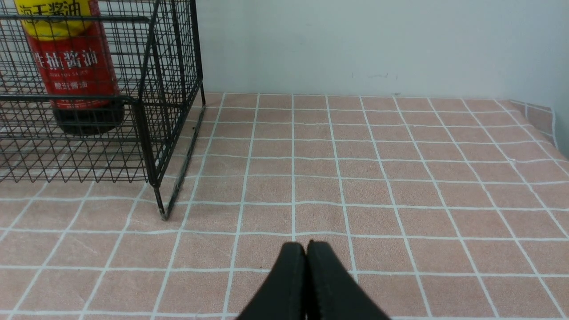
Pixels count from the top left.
Camera-to-point at (52, 290) range? (Unit: centimeters)
30 centimeters
The point at (474, 36) and the point at (250, 242): which is further from the camera?
The point at (474, 36)
Tell me the distance from the viewpoint to the point at (173, 294). (Unit: centimeters)
30 centimeters
